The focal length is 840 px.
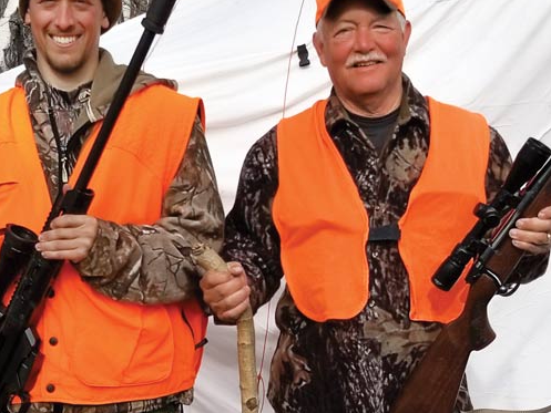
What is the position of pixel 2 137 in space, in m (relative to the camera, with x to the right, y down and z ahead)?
(-0.71, -0.18, 2.15)

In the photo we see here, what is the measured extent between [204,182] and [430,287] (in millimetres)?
674

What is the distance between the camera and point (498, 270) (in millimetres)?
2216

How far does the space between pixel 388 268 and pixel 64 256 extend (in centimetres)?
86

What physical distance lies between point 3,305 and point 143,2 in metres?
7.86

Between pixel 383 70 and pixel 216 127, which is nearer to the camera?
pixel 383 70

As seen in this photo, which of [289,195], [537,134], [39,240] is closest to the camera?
[39,240]

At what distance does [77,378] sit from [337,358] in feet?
2.30

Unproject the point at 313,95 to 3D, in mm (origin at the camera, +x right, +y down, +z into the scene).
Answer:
(149, -440, 3345)

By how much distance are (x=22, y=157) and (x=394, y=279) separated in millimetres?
1036

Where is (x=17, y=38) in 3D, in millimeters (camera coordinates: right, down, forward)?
(-1356, -885, 4345)

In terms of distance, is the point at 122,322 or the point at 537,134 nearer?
the point at 122,322

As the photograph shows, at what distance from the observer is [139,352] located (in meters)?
2.14

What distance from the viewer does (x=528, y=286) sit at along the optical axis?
346cm

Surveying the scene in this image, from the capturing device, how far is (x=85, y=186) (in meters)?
2.05

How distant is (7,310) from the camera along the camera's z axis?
2.09 m

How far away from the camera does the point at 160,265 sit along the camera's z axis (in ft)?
6.90

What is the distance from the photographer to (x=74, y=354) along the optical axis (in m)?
2.11

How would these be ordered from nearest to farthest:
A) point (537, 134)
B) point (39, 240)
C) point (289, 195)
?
1. point (39, 240)
2. point (289, 195)
3. point (537, 134)

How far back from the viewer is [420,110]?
7.64 feet

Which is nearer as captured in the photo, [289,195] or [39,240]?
[39,240]

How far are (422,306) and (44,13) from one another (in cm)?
126

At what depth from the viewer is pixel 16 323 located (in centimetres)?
208
